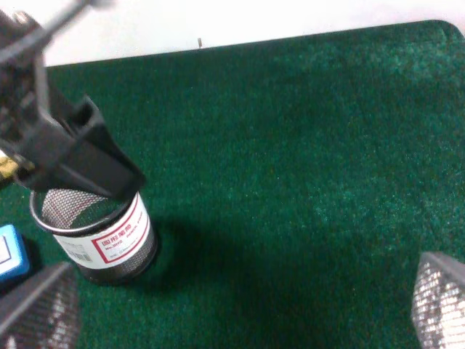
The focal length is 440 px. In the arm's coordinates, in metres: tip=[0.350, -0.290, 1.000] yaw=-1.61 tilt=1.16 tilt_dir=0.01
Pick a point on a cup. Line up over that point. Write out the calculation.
Cup: at (102, 241)
Spot straight below the gripper: below the image
Gap right in the image ≈ -0.117 m
Gap up in the image ≈ 0.145 m
Image right, in the arm's axes = (cos(yaw), sin(yaw)) = (cos(-1.61), sin(-1.61)) = (-0.039, -0.999)
Image up, in the arm's axes = (-sin(yaw), cos(yaw)) = (0.999, -0.039)
Move = gap right × image right + gap up × image up = -0.117 × (-0.039, -0.999) + 0.145 × (0.999, -0.039) = (0.149, 0.111) m
Goal = tip + move = (0.350, -0.290) + (0.149, 0.111) = (0.499, -0.179) m
Length of the move = √(0.149² + 0.111²) = 0.186 m
Lined up to begin with (within 0.02 m)? 0.186 ≥ 0.02, so no
